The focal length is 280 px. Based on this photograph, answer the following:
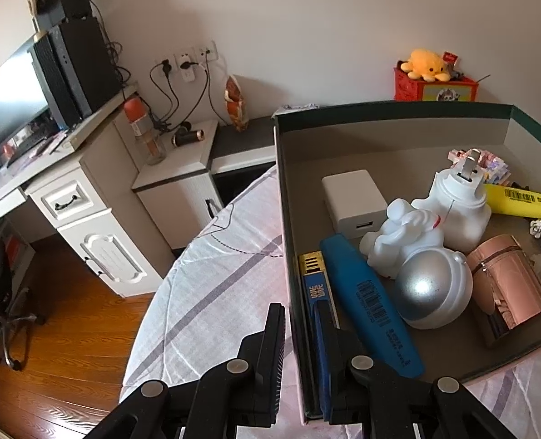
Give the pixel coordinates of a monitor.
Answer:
(16,95)

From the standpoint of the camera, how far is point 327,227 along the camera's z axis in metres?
0.200

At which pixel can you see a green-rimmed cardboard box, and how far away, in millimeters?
[393,122], 240 millimeters

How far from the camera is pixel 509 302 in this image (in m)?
0.096

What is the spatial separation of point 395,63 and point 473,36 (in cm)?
47.4

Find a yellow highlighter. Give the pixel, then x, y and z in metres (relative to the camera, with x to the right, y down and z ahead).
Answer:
(524,203), at (0.194, -0.017, 0.149)

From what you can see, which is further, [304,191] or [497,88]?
[497,88]

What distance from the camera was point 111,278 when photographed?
100.4 centimetres

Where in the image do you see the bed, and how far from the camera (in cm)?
(211, 281), 19.2 cm

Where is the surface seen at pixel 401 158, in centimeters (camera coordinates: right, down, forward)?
(12.7, -6.3, 25.0)

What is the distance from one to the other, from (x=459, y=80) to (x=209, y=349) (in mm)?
1288

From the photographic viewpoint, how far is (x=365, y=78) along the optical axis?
1049 millimetres

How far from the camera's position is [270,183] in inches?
10.26

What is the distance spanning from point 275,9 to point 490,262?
1108 mm

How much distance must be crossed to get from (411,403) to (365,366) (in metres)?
0.018

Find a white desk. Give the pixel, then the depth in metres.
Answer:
(75, 195), 0.710 metres

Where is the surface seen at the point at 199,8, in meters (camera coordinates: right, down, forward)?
(-0.290, -0.807, 0.821)

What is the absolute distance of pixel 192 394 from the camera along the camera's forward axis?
0.219ft

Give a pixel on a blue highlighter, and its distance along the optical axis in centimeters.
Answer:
(370, 304), 13.6 centimeters

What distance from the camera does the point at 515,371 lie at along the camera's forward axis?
9.6cm

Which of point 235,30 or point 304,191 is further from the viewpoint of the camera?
point 235,30

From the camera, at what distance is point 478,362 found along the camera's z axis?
10.7 centimetres
